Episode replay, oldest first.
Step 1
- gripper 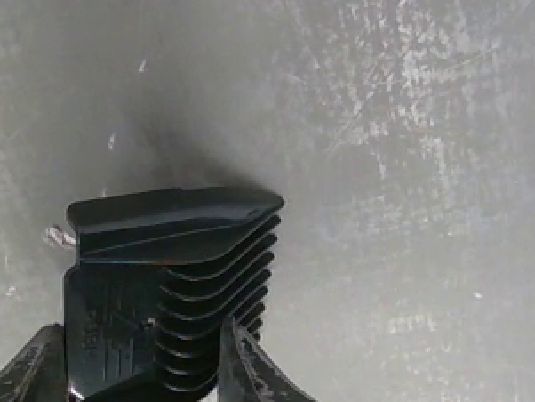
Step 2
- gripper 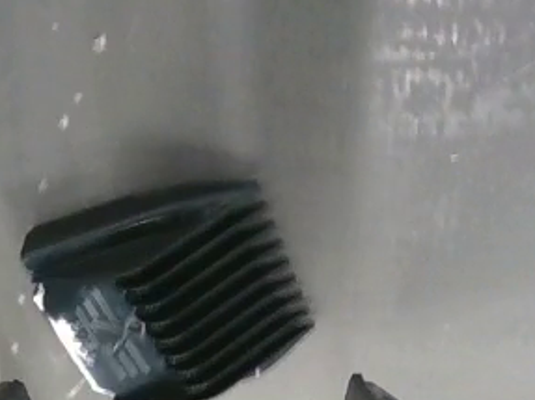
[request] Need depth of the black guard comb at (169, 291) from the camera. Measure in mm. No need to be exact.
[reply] approx. 142 millimeters
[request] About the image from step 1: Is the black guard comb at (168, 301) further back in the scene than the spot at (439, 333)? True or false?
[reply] false
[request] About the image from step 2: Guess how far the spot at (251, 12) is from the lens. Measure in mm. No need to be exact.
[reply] approx. 128 millimeters
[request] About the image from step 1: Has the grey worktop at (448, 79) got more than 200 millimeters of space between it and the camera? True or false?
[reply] false
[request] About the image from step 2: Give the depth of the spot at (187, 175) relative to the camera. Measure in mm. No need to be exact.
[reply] approx. 144 millimeters
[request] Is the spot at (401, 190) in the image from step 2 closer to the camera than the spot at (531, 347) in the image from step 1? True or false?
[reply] true
